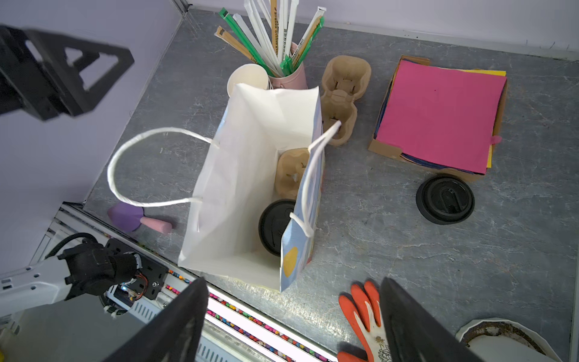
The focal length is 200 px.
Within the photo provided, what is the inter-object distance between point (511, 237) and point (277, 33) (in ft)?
1.960

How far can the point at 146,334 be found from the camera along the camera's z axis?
0.062 metres

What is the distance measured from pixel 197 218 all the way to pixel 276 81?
12.68 inches

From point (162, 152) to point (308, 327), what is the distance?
0.567 m

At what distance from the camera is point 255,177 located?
1.189ft

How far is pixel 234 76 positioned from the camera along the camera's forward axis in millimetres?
421

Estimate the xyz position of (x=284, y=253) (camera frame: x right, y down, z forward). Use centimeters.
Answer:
(-0.9, 7.4, 20.2)

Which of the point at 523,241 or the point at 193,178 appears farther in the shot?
the point at 193,178

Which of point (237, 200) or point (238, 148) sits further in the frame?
point (237, 200)

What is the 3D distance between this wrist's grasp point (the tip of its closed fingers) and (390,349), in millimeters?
47

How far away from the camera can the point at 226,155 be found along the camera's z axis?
0.265 metres

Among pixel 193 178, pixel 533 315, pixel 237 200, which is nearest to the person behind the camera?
pixel 237 200

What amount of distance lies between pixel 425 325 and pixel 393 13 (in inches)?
26.42

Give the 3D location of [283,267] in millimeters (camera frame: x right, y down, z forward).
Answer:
(-10, 85, 199)

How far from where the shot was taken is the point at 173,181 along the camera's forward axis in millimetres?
555

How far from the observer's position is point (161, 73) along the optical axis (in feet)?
2.182

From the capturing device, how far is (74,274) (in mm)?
361

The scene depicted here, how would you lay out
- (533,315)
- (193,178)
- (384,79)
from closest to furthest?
(533,315), (384,79), (193,178)

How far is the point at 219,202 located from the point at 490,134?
0.500 metres

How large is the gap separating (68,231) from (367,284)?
0.805m

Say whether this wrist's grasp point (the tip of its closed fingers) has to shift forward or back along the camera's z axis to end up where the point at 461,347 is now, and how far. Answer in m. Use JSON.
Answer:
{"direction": "back", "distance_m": 0.035}

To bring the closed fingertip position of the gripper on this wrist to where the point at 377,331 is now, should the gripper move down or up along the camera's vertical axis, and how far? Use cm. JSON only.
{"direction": "down", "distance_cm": 21.7}

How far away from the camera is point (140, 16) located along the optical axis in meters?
0.653

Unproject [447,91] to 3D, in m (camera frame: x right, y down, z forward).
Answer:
(0.325, -0.162, 0.426)

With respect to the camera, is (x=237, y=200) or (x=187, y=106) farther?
(x=187, y=106)

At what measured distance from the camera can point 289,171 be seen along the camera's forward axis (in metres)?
0.474

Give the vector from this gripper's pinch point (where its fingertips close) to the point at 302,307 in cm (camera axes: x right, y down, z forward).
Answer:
(2.0, 20.8, 32.6)
